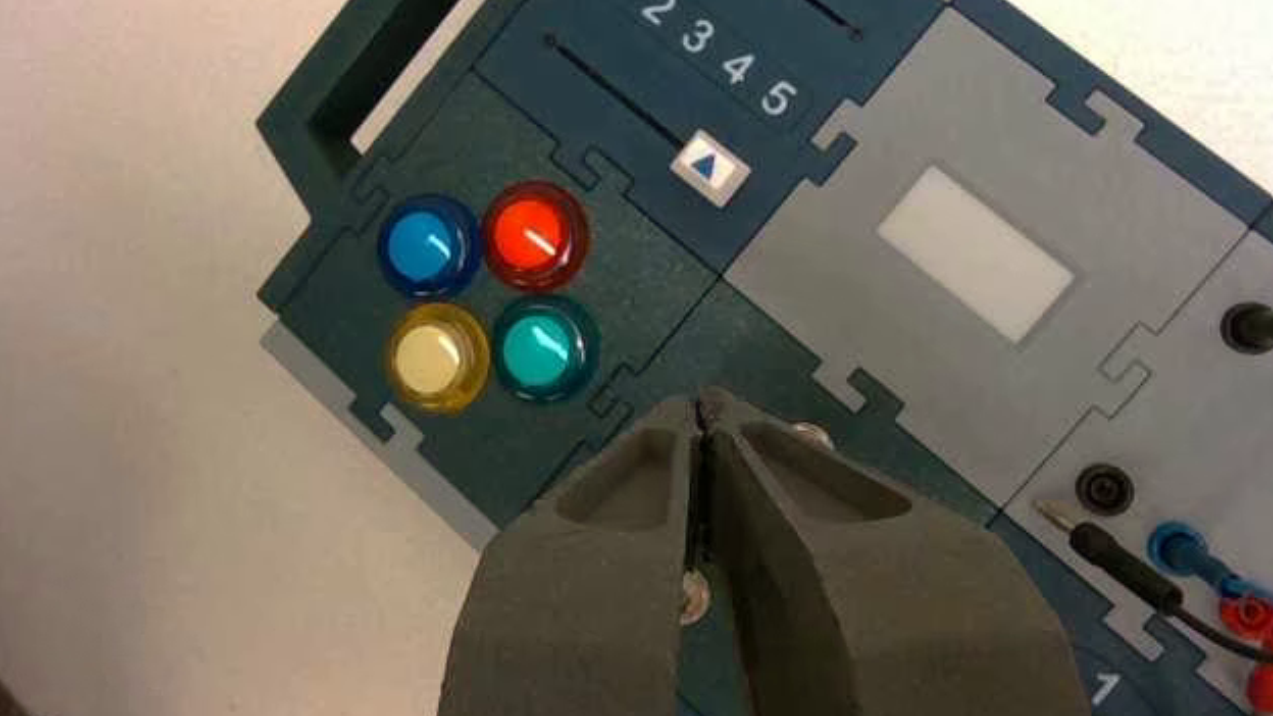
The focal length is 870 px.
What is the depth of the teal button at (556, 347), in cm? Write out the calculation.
Physical size ~ 3.0 cm
Opposite edges: (495, 355), (598, 343)
Size in the image = sqrt((598 - 495)**2 + (355 - 343)**2) = 104 px
Depth = focal length * physical size / size in the image = 870 * 3.0 / 104 = 25.1 cm
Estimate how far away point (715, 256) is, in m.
0.253
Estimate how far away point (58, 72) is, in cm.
39.7
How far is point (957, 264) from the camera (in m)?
0.242
